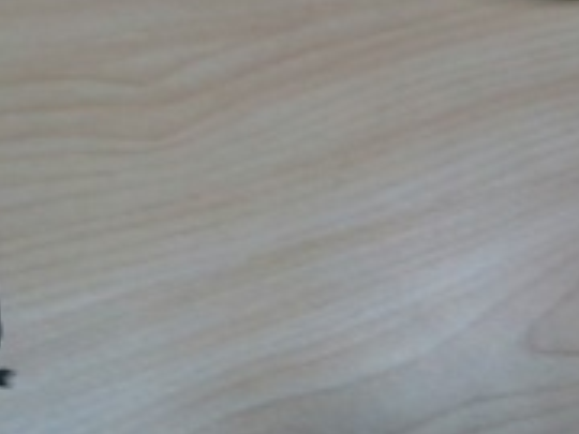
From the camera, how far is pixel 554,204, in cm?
approx. 18.9 centimetres
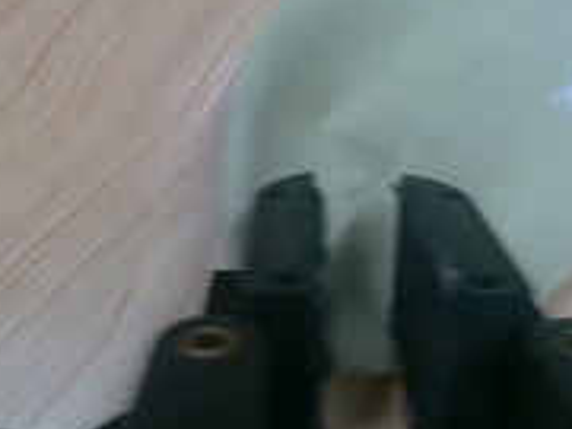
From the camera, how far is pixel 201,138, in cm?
approx. 13.5 centimetres
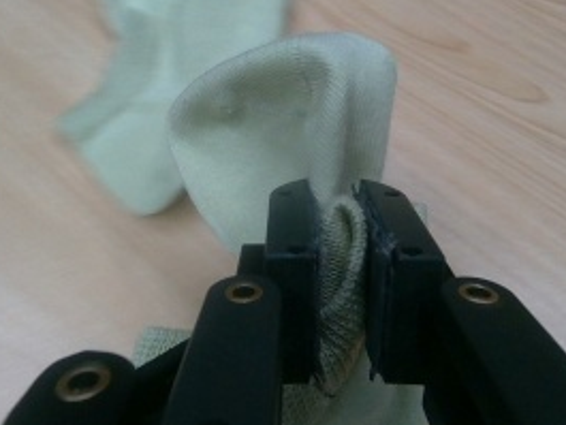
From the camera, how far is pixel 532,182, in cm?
approx. 18.8 centimetres
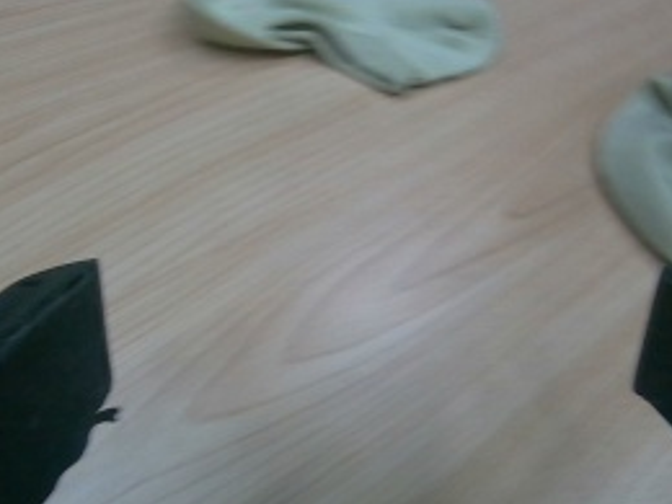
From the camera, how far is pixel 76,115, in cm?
approx. 21.1 centimetres
